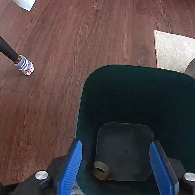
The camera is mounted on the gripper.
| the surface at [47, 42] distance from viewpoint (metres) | 0.680 |
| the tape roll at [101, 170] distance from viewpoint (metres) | 0.428 |
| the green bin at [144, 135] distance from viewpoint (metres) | 0.498 |
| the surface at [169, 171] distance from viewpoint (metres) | 0.074 |
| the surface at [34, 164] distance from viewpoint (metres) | 0.481 |
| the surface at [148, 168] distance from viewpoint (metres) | 0.456 |
